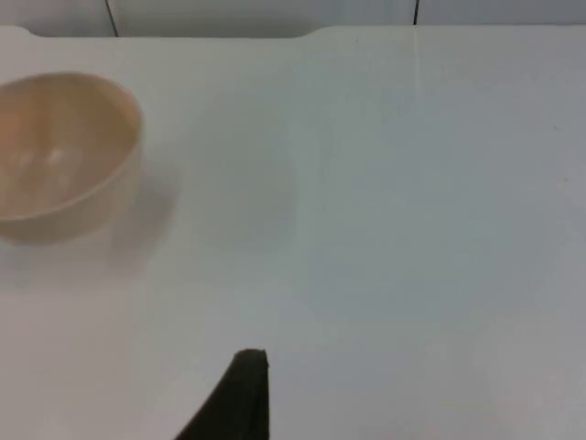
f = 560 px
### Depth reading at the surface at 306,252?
Approx. 48.7 cm

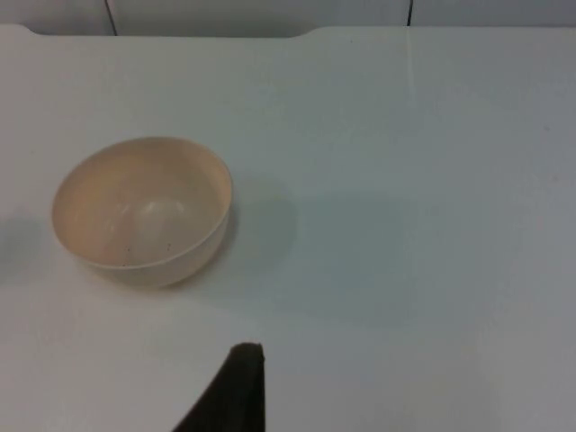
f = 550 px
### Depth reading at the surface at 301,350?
Approx. 42.2 cm

